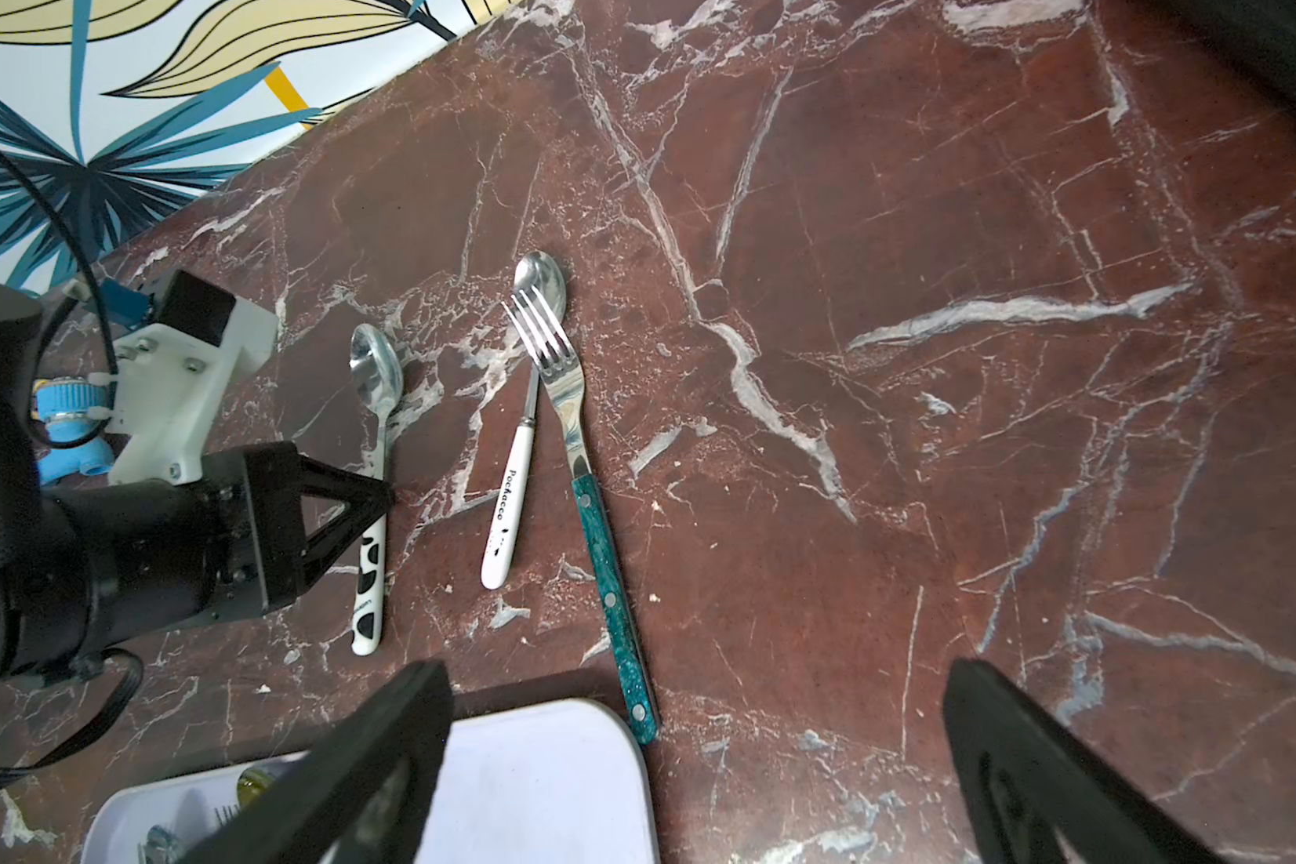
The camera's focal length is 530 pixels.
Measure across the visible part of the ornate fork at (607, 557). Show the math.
Real span ~ 21.6 cm
Opposite edges: (528, 290), (656, 718)
Apparent span = sqrt((656 - 528)**2 + (718 - 290)**2) = 447 px
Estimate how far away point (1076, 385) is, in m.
0.215
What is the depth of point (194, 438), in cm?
23.7
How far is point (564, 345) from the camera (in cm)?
30.1
